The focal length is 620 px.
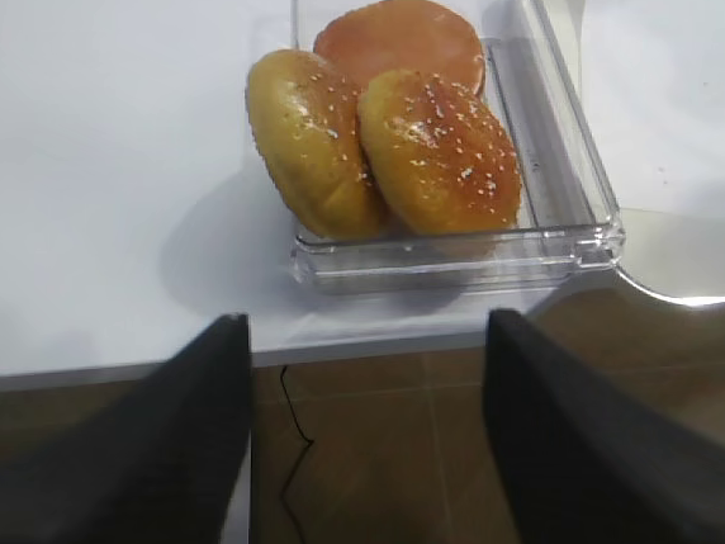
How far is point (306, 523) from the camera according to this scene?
0.995 metres

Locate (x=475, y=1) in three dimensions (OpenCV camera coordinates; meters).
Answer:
(0.071, -0.168, 0.380)

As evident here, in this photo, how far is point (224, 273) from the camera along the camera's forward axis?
0.297 m

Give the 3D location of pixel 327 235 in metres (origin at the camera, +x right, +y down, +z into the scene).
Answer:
(-0.014, -0.015, 0.248)

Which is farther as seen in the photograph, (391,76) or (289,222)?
(289,222)

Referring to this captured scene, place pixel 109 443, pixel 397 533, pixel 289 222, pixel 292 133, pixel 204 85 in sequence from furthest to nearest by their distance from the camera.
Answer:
pixel 397 533 > pixel 204 85 > pixel 289 222 > pixel 292 133 > pixel 109 443

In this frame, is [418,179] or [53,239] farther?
[53,239]

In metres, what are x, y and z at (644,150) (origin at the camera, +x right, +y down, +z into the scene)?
(0.150, -0.065, 0.331)

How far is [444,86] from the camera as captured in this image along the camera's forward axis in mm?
252

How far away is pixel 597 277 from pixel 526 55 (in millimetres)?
147

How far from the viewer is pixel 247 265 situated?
0.298m

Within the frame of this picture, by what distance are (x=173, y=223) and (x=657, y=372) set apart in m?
0.984

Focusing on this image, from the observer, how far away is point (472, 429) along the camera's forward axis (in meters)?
1.051

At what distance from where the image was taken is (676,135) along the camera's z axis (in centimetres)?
33.4

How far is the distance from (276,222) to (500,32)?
0.185 metres

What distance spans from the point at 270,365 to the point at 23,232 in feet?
0.481

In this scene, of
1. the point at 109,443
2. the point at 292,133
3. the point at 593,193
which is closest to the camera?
the point at 109,443

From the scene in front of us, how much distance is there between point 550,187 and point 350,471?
2.666 ft

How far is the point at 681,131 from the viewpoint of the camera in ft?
1.101

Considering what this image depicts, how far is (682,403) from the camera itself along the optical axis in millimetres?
1046

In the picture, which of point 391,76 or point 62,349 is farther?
point 62,349

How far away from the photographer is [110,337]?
0.933ft

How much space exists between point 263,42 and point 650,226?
0.813ft
